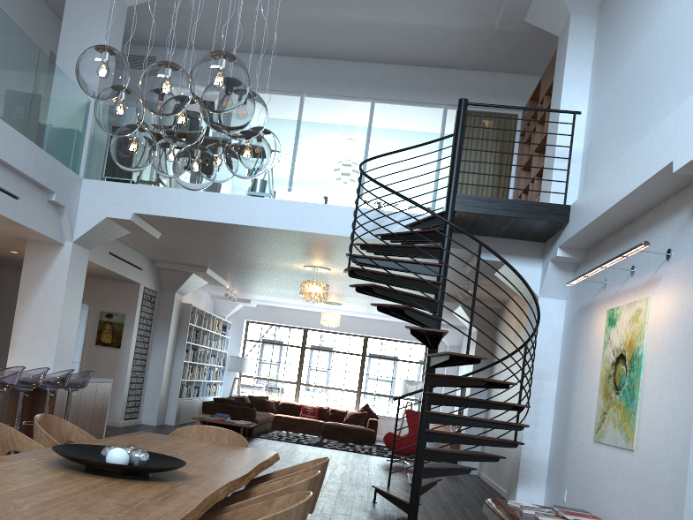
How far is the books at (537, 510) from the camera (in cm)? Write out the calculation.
Opposite edges: (518, 508), (554, 511)
Actual size ≈ 28.5 cm
Size in the image = √((554 − 518)² + (511 − 508)²) = 36 px
Focal length ≈ 780 px
Depth = focal length × actual size / size in the image = 780 × 28.5 / 36 = 617.5 cm
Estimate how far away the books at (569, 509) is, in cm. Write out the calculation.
Opposite edges: (553, 508), (591, 512)
Actual size ≈ 31.7 cm
Size in the image = √((591 − 553)² + (512 − 508)²) = 38 px
Depth = focal length × actual size / size in the image = 780 × 31.7 / 38 = 650.7 cm
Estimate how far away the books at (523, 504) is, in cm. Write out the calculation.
Opposite edges: (507, 501), (538, 507)
Actual size ≈ 27.1 cm
Size in the image = √((538 − 507)² + (507 − 501)²) = 32 px
Depth = focal length × actual size / size in the image = 780 × 27.1 / 32 = 660.6 cm
